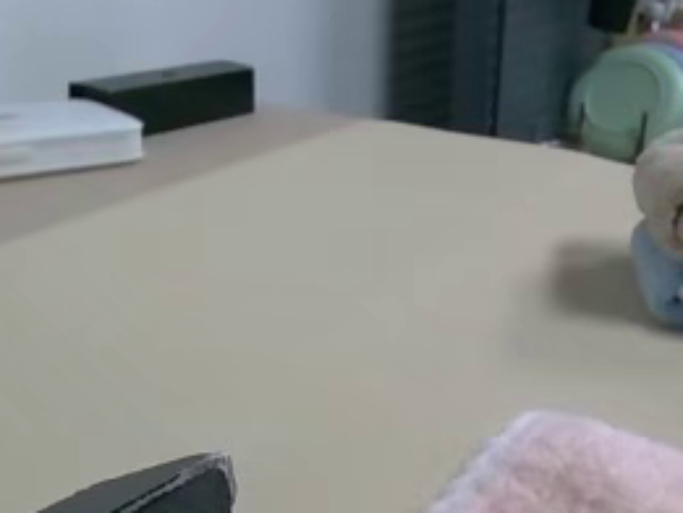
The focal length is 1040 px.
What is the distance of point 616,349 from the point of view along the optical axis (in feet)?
1.53

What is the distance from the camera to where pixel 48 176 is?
731 mm

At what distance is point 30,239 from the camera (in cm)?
60.0

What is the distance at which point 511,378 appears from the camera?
1.417 ft

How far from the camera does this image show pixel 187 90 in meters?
0.87

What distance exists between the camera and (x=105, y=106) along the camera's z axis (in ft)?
2.68
